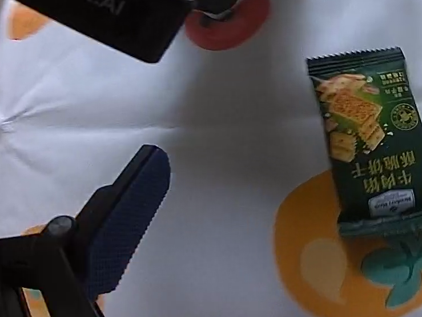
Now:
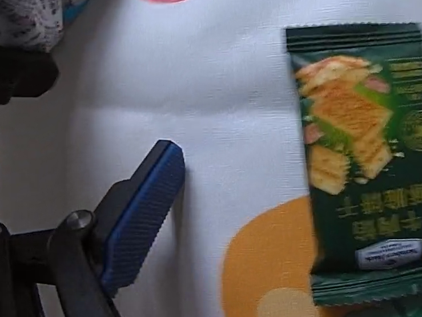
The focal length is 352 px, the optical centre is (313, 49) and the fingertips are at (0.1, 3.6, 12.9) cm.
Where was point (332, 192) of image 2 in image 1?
[347, 160]
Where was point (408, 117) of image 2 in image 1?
[395, 108]
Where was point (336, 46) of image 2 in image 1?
[341, 68]
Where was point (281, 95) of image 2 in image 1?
[308, 102]
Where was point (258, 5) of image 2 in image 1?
[287, 45]
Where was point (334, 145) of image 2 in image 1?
[346, 130]
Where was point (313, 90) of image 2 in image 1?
[329, 97]
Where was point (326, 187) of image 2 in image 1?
[343, 158]
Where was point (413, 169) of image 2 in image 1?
[401, 142]
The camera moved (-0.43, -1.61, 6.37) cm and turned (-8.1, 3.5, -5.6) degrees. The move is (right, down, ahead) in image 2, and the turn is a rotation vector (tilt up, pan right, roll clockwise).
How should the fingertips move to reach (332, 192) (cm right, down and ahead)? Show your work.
Same point in image 1: (347, 160)
Lens distortion: noticeable, but triangulation still works here
Corrected for the turn = (347, 160) rotated by (8.1, -3.5, 5.6) degrees = (316, 109)
Disparity in y = 109 - 192 = -83 px
Pixels from centre = 109 - 49 = 60 px
Depth = (focal length * move down - pixels from centre * move ahead) / disparity = (352 * (-1.61) - 60 * 6.37) / (-83) = (-566.72 - 382.2) / (-83) = -948.92 / (-83) = 11.4 cm
Right of the camera ~ 0.7 cm
Down from the camera ~ 4.9 cm
Offset = (right, down, depth) - fingertips = (0.7, 4.9, 11.4) - (0.1, 3.6, 12.9) = (0.6, 1.3, -1.5) cm
Between the fingers? yes
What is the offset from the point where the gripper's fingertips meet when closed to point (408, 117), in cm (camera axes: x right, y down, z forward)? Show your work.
Same point in image 1: (395, 108)
Lens distortion: small
Corrected for the turn = (395, 108) rotated by (8.1, -3.5, 5.6) degrees = (368, 64)
Disparity in y = 64 - 117 = -53 px
Pixels from centre = 64 - 49 = 15 px
Depth = (focal length * move down - pixels from centre * move ahead) / disparity = (352 * (-1.61) - 15 * 6.37) / (-53) = (-566.72 - 95.55) / (-53) = -662.27 / (-53) = 12.5 cm
Right of the camera ~ 3.5 cm
Down from the camera ~ 2.5 cm
Offset = (right, down, depth) - fingertips = (3.5, 2.5, 12.5) - (0.1, 3.6, 12.9) = (3.4, -1.1, -0.4) cm
Between the fingers? maybe
